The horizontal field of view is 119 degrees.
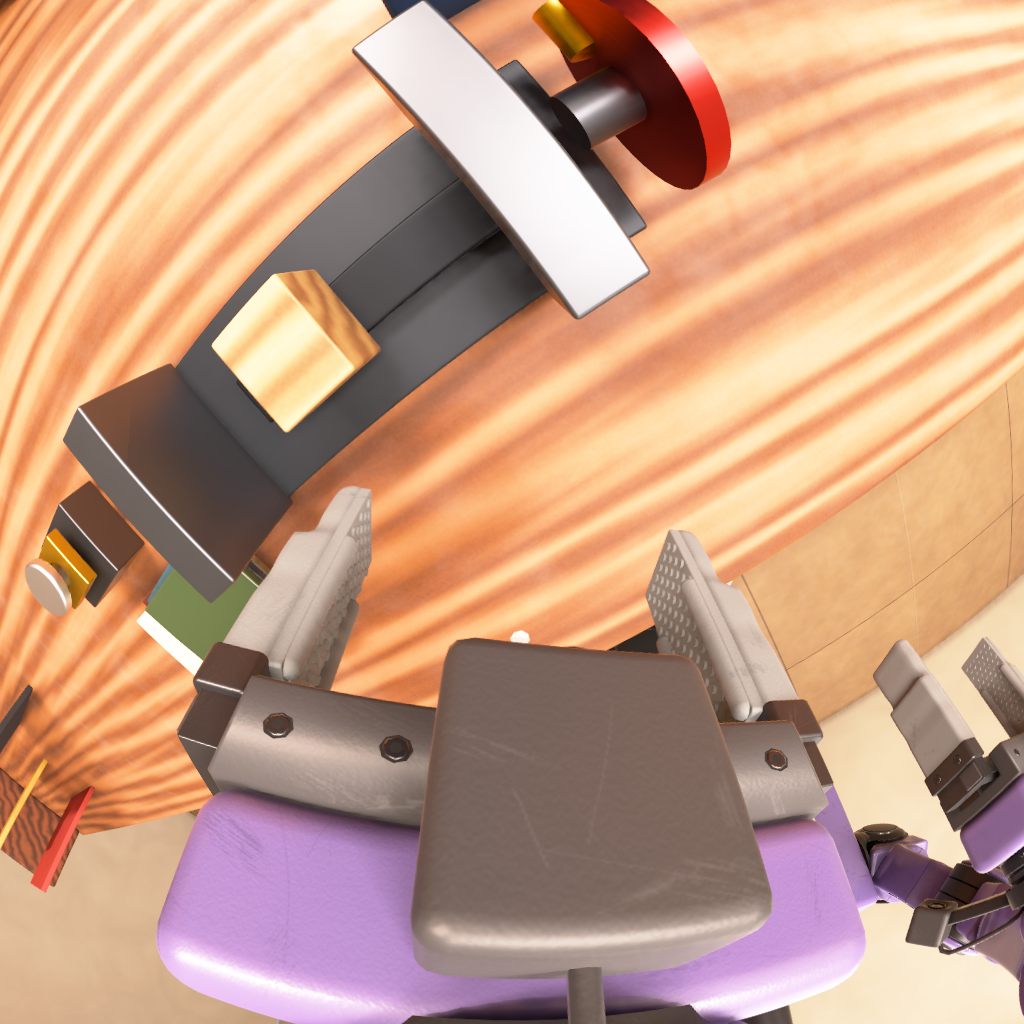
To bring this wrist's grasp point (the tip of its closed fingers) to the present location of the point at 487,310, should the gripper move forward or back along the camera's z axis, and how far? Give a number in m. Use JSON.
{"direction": "forward", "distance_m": 0.092}

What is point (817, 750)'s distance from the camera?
79 millimetres

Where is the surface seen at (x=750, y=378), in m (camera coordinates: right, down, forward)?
(0.155, -0.087, 0.286)

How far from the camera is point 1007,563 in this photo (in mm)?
1372

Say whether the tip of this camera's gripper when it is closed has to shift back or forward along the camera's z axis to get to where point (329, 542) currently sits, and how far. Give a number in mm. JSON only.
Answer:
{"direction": "back", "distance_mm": 38}

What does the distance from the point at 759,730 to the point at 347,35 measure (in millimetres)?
364

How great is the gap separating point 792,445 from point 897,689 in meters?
0.183

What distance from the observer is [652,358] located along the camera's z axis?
283 millimetres

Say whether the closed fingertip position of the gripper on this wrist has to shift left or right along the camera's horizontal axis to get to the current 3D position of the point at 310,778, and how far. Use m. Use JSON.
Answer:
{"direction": "left", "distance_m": 0.029}

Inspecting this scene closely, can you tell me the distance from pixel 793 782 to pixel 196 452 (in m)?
0.306

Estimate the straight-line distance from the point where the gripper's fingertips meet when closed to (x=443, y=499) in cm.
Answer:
18.1

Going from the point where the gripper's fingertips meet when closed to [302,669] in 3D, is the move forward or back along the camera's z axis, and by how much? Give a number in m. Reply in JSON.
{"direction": "back", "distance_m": 0.071}

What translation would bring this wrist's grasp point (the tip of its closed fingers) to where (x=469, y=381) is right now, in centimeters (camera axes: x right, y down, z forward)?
(-2.8, -9.0, 13.3)

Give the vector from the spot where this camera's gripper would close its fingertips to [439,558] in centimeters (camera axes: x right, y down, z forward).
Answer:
(-5.5, 2.3, 19.7)

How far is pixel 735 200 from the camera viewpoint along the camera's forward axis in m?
0.231

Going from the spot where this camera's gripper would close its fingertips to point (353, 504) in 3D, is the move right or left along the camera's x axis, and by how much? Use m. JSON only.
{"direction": "left", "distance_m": 0.048}

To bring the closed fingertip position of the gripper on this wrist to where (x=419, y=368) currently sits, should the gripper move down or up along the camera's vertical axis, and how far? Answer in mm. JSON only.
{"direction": "up", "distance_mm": 92}

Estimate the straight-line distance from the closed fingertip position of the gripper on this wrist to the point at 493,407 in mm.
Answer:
161

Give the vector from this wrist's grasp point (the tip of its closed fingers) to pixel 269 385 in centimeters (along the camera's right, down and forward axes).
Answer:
(-11.6, -7.0, 4.9)

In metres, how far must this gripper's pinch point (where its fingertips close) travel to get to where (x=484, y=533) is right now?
0.187
